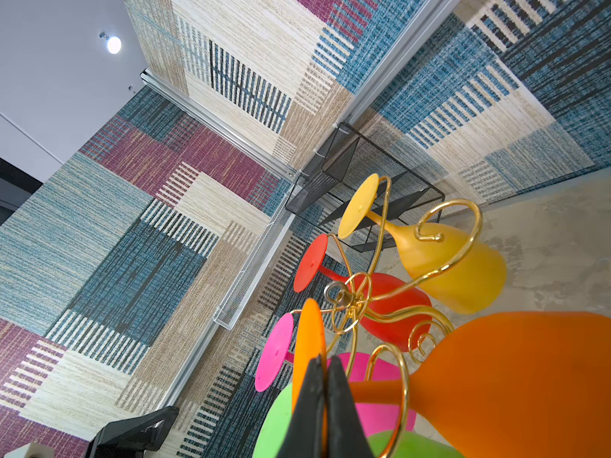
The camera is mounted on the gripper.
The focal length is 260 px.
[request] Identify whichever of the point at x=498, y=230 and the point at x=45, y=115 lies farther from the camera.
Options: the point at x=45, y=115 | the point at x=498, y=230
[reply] the point at x=45, y=115
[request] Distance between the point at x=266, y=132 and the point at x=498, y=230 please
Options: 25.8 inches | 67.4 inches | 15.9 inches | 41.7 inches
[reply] 25.8 inches
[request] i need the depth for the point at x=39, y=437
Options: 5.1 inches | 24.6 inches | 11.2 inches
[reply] 24.6 inches
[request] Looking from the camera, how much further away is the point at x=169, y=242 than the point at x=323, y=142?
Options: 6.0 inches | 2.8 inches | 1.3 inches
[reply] 6.0 inches
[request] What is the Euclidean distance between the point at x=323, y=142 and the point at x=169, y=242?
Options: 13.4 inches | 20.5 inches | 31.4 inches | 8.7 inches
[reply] 20.5 inches
